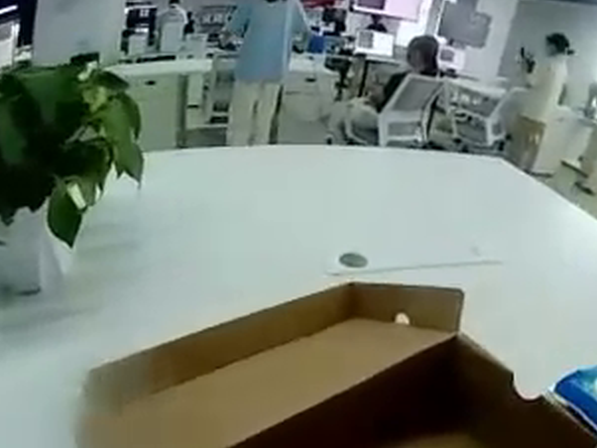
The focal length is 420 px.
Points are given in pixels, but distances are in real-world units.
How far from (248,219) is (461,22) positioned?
319.8 cm

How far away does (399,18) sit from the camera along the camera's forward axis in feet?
9.671

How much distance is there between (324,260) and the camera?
0.591 metres

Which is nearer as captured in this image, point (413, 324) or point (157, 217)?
point (413, 324)

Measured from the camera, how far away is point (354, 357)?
1.060 feet

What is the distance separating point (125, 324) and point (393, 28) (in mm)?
3383

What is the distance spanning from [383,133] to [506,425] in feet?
7.925

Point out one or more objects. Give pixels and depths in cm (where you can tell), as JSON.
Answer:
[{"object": "brown cardboard shoe box", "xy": [330, 413], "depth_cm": 26.8}, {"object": "potted green plant", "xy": [22, 157]}]

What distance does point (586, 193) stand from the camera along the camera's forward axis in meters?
3.105

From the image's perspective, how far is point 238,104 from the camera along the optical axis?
105.98 inches

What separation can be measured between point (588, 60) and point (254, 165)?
4943 millimetres

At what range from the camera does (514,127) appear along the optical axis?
2923 millimetres

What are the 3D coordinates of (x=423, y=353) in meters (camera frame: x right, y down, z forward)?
(0.096, 0.102, 0.305)

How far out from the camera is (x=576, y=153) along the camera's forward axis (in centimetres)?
355.2

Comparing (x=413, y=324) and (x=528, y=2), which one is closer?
(x=413, y=324)

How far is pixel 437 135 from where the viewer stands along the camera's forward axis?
10.476ft

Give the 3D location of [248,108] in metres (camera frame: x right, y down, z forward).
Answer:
(-0.361, -0.761, 2.703)

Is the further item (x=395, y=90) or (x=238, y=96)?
(x=238, y=96)
